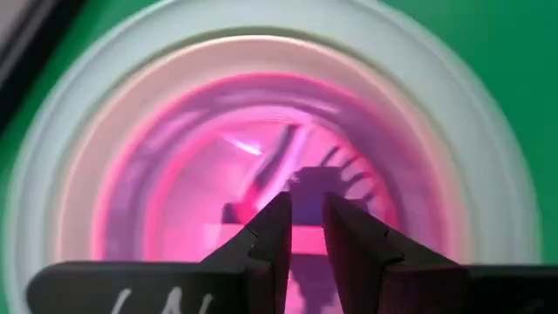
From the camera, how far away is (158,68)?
146 mm

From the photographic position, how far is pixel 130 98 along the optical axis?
14.5 cm

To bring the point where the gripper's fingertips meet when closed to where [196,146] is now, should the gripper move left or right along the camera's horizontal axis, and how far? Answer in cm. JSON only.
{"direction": "left", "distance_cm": 5.4}

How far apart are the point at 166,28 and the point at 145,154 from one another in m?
0.071

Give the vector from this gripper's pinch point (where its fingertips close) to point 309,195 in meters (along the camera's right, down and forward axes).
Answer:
(0.004, -0.001, 0.031)

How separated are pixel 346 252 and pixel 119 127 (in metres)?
0.127

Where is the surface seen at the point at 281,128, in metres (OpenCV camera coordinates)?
(0.000, -0.016, 0.144)

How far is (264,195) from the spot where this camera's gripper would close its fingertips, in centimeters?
3.8

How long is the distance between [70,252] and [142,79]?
9.8 centimetres

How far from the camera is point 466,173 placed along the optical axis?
0.132 meters

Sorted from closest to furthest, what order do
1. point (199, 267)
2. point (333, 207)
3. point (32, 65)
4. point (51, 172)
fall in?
point (199, 267) → point (333, 207) → point (51, 172) → point (32, 65)

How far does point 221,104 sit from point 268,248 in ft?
0.320

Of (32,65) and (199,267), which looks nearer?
(199,267)

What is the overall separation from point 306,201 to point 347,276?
0.201 feet

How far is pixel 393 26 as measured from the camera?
0.144 m

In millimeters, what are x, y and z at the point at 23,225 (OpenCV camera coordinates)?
(-143, 36, 155)

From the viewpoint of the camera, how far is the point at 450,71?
0.139 meters

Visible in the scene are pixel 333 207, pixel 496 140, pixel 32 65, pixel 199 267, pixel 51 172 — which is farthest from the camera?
pixel 32 65

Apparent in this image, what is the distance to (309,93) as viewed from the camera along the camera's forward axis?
14.2 cm

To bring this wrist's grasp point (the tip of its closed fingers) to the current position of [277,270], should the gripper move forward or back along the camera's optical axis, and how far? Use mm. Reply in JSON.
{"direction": "back", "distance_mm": 47}

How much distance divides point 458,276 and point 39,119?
0.208m

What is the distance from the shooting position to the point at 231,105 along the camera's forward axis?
144 millimetres

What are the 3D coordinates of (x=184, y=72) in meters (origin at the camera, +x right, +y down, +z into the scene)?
(-0.049, -0.044, 0.143)

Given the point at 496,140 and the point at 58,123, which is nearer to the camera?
the point at 496,140

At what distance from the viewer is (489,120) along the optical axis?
134 millimetres

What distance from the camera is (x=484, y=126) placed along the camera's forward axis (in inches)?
5.23

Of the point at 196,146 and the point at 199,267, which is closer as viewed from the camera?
the point at 199,267
